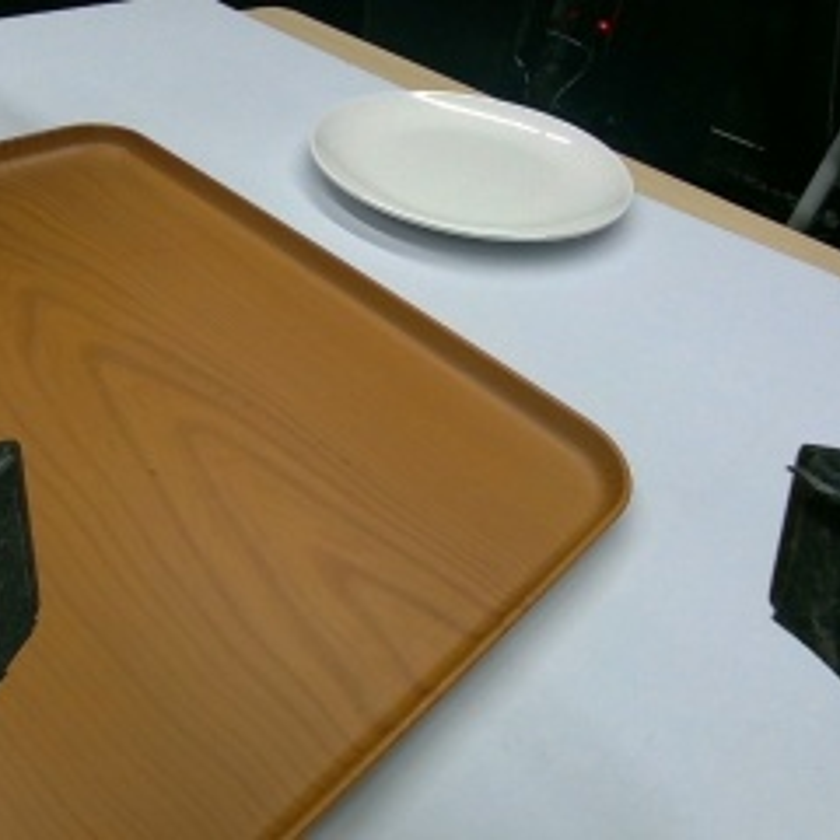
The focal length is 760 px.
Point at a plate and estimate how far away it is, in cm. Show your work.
Position in the image: (467, 166)
Opposite edges: (319, 127), (628, 205)
Span in the image = sqrt((628 - 319)**2 + (205 - 127)**2) = 319 px
True span ~ 19.7 cm
Distance = focal length * true span / span in the image = 760 * 19.7 / 319 = 46.9 cm
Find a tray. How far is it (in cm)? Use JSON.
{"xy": [316, 495], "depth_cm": 27.6}
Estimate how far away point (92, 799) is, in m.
0.194
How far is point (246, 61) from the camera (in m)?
0.593
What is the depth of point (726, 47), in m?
1.851
